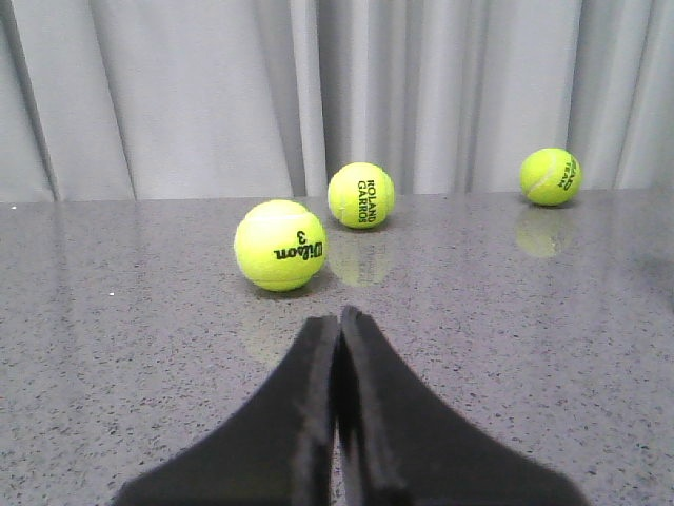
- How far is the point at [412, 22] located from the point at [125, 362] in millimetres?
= 483
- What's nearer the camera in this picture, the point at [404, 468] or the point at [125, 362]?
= point at [404, 468]
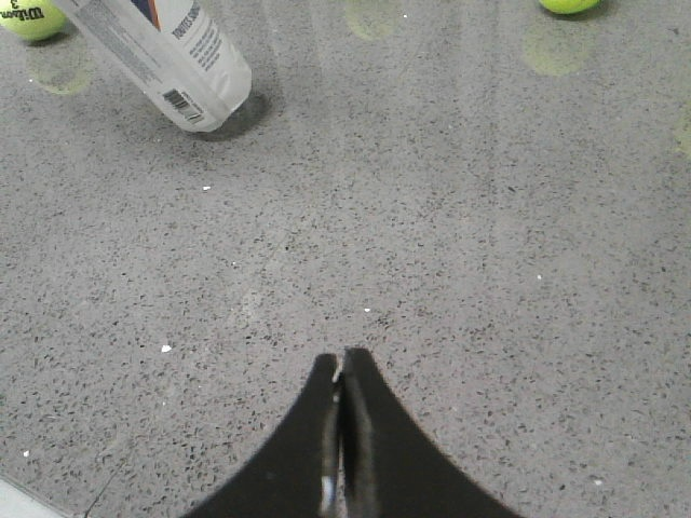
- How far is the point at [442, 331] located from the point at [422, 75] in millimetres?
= 260
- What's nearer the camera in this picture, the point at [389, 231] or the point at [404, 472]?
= point at [404, 472]
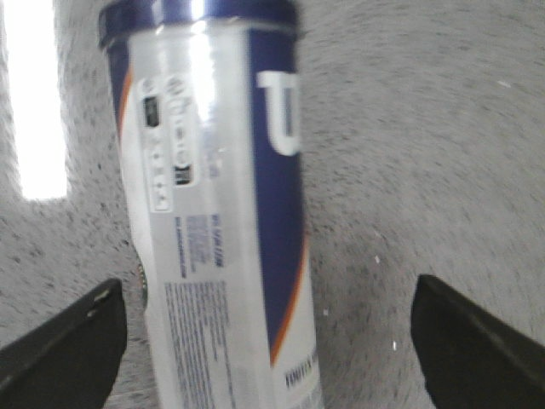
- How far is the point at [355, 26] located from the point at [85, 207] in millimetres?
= 170
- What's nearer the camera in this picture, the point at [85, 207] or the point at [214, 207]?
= point at [214, 207]
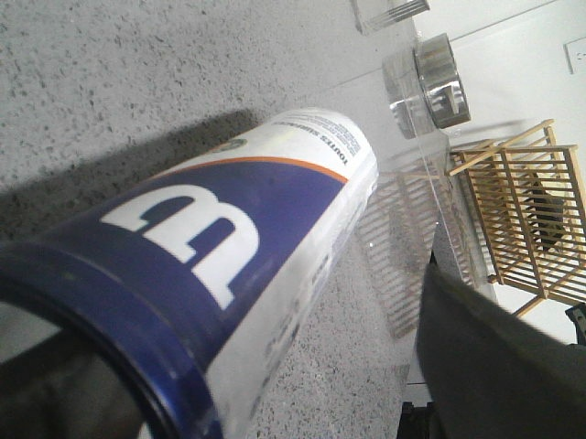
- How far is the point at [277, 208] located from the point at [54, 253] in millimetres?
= 66
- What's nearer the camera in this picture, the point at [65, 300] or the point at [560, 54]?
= point at [65, 300]
